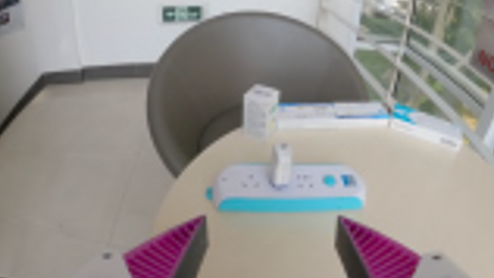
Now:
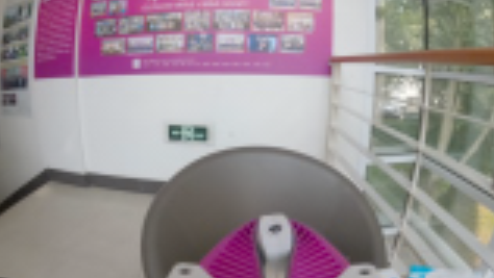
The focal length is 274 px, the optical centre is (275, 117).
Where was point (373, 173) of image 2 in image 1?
[363, 56]
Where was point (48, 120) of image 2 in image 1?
[42, 26]
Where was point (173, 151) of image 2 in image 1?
[167, 31]
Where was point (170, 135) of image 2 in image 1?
[164, 17]
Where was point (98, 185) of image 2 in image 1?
[93, 78]
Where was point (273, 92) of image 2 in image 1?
out of view
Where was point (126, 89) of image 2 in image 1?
out of view
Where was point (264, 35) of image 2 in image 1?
out of view
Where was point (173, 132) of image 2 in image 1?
[167, 14]
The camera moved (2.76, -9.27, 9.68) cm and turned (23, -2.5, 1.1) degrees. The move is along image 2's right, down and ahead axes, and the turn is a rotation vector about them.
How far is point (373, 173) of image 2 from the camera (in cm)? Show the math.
In image 1: (363, 56)
Lens distortion: too large to triangulate
Depth by eye ≈ 248.9 cm
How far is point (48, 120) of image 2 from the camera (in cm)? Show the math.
In image 1: (42, 26)
Lens distortion: too large to triangulate
Depth by eye ≈ 198.8 cm
